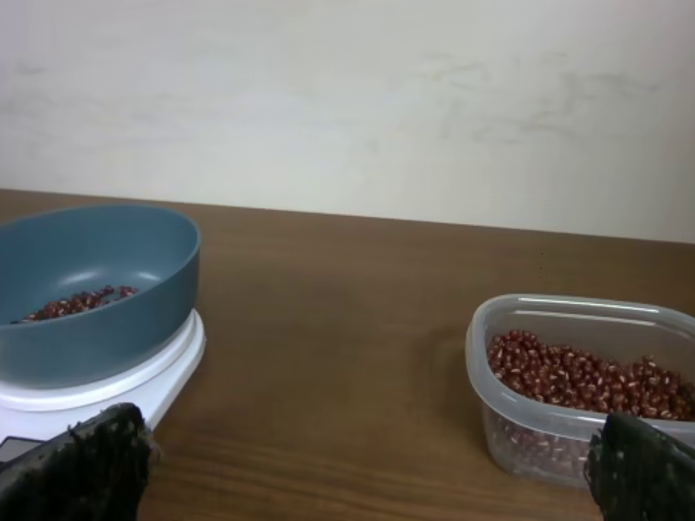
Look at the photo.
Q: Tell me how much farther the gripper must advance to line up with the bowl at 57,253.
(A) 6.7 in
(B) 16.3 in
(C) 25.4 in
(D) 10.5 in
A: (D) 10.5 in
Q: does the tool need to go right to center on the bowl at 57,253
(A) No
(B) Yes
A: (A) No
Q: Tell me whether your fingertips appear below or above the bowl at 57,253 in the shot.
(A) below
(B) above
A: (A) below
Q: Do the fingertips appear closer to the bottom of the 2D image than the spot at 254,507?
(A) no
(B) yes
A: (A) no
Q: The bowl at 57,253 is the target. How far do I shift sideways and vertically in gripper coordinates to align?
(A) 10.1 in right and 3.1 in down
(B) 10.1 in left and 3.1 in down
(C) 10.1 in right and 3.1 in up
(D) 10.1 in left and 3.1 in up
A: (B) 10.1 in left and 3.1 in down
